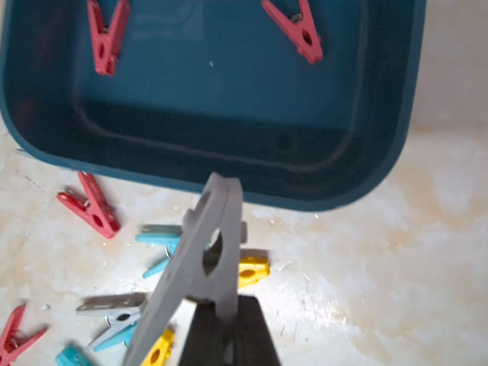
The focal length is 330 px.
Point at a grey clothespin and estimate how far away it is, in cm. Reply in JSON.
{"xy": [199, 275], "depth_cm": 8.7}
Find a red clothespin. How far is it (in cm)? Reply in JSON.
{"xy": [297, 28], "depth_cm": 23.2}
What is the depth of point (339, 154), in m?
0.233
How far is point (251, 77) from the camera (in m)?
0.246
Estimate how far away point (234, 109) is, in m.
0.247
